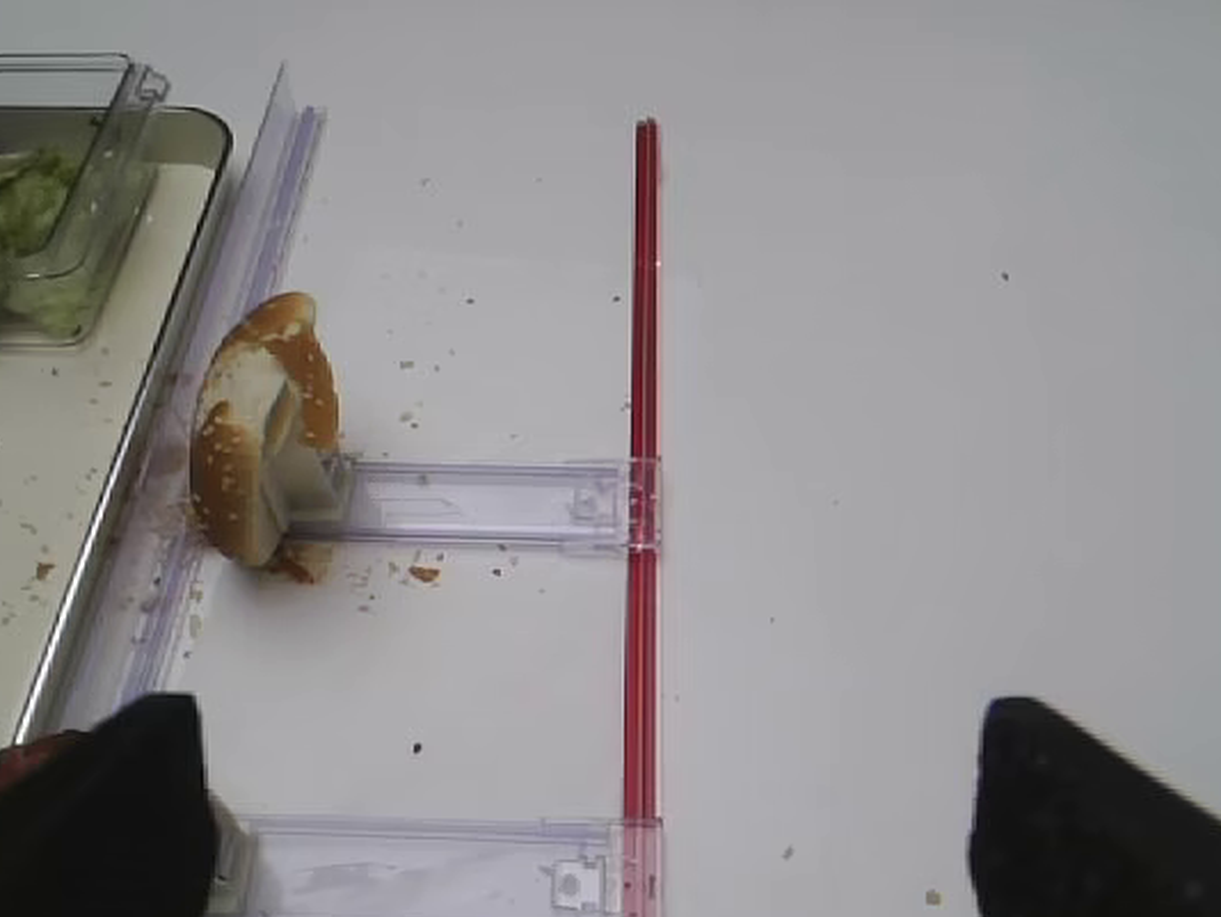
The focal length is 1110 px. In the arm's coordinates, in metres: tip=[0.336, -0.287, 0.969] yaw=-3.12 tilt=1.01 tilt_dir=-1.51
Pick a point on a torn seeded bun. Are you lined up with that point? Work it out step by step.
Torn seeded bun: at (261, 463)
Going straight down, the gripper lands: below the picture
Gap right in the picture ≈ -0.108 m
Gap up in the picture ≈ 0.159 m
Picture right, in the arm's axes = (cos(yaw), sin(yaw)) = (cos(-3.12), sin(-3.12)) = (-1.000, -0.022)
Picture up, in the arm's axes = (-sin(yaw), cos(yaw)) = (0.022, -1.000)
Move = gap right × picture right + gap up × picture up = -0.108 × (-1.000, -0.022) + 0.159 × (0.022, -1.000) = (0.111, -0.157) m
Goal = tip + move = (0.336, -0.287) + (0.111, -0.157) = (0.447, -0.444) m
Distance to move = √(0.111² + (-0.157)²) = 0.192 m
Lined up (within 0.02 m)? 0.192 ≥ 0.02, so no
